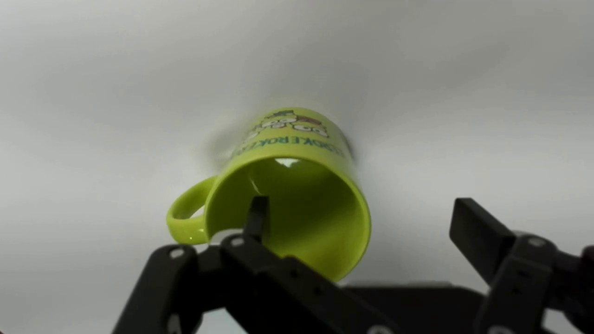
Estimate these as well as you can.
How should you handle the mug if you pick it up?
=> Grip it gently but firmly by the rim or handle, since its smooth, glossy surface could slip and it may be breakable.
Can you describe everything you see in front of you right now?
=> A yellow-green mug lies on its side on a plain, pale surface, with its open end facing my gripper and its handle to the left. The black jaws of my gripper reach in from the bottom of the view, and the left one overlaps the mug's opening. Nothing else is on the surface.
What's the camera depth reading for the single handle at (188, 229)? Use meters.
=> Estimated at 0.191 meters.
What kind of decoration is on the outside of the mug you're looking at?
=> Cartoon-like figures with lettering below
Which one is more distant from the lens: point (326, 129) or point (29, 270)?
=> That would be point (29, 270).
